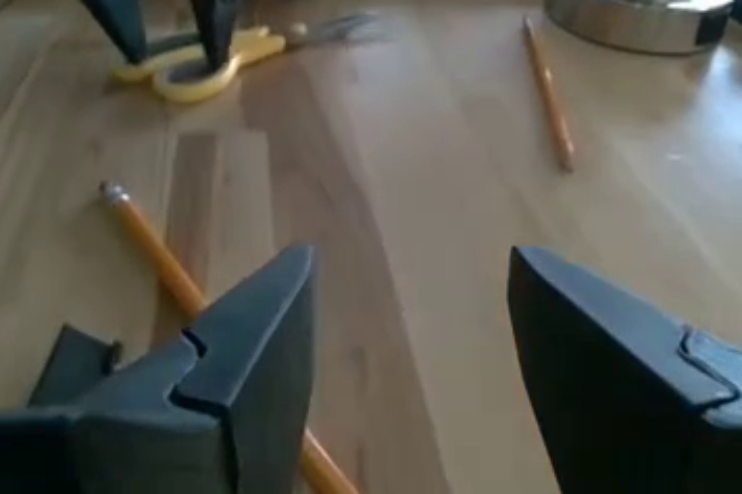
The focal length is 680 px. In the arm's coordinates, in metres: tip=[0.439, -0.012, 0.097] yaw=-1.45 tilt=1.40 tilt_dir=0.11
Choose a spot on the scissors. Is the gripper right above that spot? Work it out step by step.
Scissors: at (201, 71)
Where the gripper would land: below the picture
Error right in the picture ≈ -0.094 m
Error up in the picture ≈ 0.259 m
Picture right, in the arm's axes = (cos(yaw), sin(yaw)) = (cos(-1.45), sin(-1.45)) = (0.121, -0.993)
Picture up, in the arm's axes = (-sin(yaw), cos(yaw)) = (0.993, 0.121)
Move = error right × picture right + error up × picture up = -0.094 × (0.121, -0.993) + 0.259 × (0.993, 0.121) = (0.246, 0.125) m
Target = tip + move = (0.439, -0.012) + (0.246, 0.125) = (0.685, 0.113) m
Distance to move = √(0.246² + 0.125²) = 0.276 m
Lined up (within 0.02 m)? 0.276 ≥ 0.02, so no
